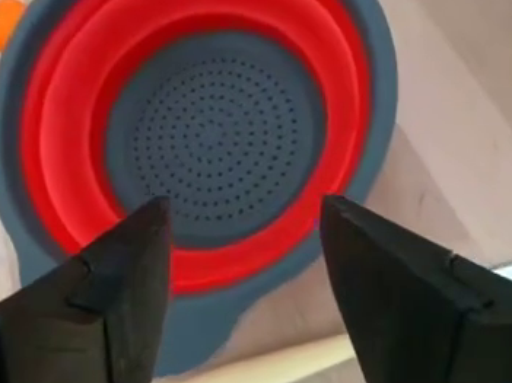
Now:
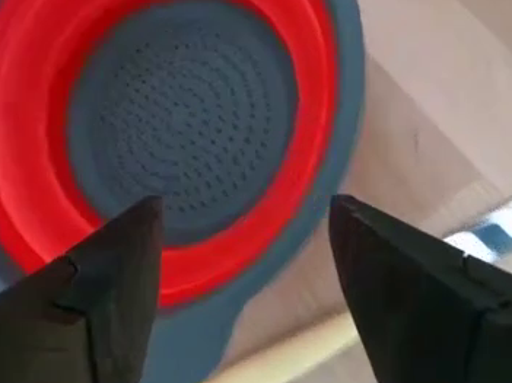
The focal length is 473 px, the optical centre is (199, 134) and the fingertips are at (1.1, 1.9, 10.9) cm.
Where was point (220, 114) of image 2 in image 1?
[250, 138]
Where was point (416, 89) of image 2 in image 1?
[427, 152]
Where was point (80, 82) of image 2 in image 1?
[128, 86]
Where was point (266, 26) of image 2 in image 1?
[304, 68]
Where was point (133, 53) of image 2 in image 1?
[180, 70]
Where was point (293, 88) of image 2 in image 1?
[322, 126]
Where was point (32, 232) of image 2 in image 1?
[67, 214]
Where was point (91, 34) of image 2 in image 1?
[146, 47]
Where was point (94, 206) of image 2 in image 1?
[121, 200]
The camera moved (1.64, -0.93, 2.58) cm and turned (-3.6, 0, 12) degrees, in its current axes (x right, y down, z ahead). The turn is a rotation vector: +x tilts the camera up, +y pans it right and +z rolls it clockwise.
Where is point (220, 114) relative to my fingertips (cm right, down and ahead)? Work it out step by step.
In image 1: (250, 138)
Lens distortion: small
Corrected for the turn = (250, 138) rotated by (3.6, 0, -12) degrees = (247, 98)
Disparity in x = 247 - 220 = 27 px
Pixels from centre = 247 - 199 = 48 px
Depth = (focal length * move right - pixels from centre * move ahead) / disparity = (473 * 1.64 - 48 * 2.58) / 27 = (775.72 - 123.84) / 27 = 651.88 / 27 = 24.1 cm
Right of the camera = (x - centre x) * depth / focal length = (220 - 199) * 24.1 / 473 = 1.1 cm
Down from the camera = (y - centre y) * depth / focal length = (114 - 134) * 24.1 / 473 = -1.0 cm
From the fingertips = (right, down, depth) - fingertips = (1.1, -1.0, 24.1) - (1.1, 1.9, 10.9) = (0.0, -2.9, 13.2) cm
Between the fingers? no
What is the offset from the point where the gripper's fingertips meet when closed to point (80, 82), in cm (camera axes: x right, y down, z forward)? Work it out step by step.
In image 1: (128, 86)
Lens distortion: small
Corrected for the turn = (128, 86) rotated by (3.6, 0, -12) degrees = (116, 72)
Disparity in x = 116 - 80 = 36 px
Pixels from centre = 116 - 199 = -83 px
Depth = (focal length * move right - pixels from centre * move ahead) / disparity = (473 * 1.64 - (-83) * 2.58) / 36 = (775.72 - (-214.14)) / 36 = 989.86 / 36 = 27.5 cm
Right of the camera = (x - centre x) * depth / focal length = (80 - 199) * 27.5 / 473 = -6.9 cm
Down from the camera = (y - centre y) * depth / focal length = (82 - 134) * 27.5 / 473 = -3.0 cm
From the fingertips = (right, down, depth) - fingertips = (-6.9, -3.0, 27.5) - (1.1, 1.9, 10.9) = (-8.0, -4.9, 16.6) cm
Between the fingers? no
